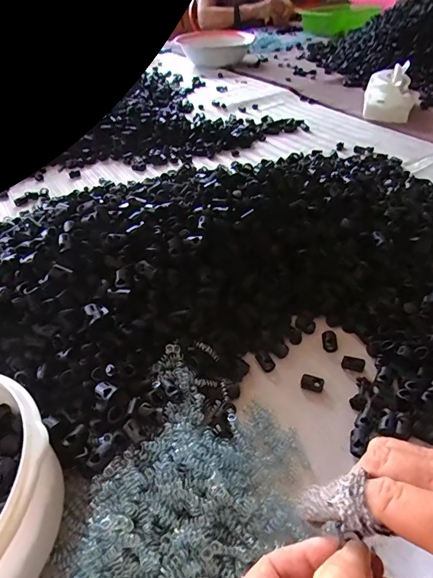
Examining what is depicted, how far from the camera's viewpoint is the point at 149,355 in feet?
1.08

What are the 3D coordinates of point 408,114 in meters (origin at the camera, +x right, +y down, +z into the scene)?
(0.369, -0.336, 0.736)

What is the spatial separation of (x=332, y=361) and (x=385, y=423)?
7.8 centimetres

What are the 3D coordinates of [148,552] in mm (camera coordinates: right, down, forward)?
(-41, 160, 233)

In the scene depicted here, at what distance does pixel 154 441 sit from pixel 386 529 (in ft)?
0.52

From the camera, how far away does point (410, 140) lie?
69.6 centimetres

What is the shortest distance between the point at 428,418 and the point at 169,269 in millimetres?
255

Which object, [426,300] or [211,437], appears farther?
[426,300]

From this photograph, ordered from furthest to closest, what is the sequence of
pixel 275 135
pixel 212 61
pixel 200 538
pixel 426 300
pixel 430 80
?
pixel 212 61
pixel 430 80
pixel 275 135
pixel 426 300
pixel 200 538

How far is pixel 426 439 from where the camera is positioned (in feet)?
0.99

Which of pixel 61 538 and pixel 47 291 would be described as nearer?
pixel 61 538

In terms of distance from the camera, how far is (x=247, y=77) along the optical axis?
40.10 inches

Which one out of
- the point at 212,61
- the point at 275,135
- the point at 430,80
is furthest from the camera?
the point at 212,61

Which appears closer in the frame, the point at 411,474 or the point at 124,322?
the point at 411,474

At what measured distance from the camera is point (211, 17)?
1533 mm

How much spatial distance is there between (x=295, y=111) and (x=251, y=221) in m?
0.57

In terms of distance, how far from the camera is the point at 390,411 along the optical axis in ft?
1.02

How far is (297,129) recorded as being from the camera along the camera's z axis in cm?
76.7

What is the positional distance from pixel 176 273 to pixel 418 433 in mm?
246

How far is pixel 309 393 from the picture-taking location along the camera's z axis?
1.118 feet

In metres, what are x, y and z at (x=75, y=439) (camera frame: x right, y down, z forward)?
(-0.103, 0.109, 0.278)

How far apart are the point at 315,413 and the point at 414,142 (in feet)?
1.91

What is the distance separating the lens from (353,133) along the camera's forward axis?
735 millimetres
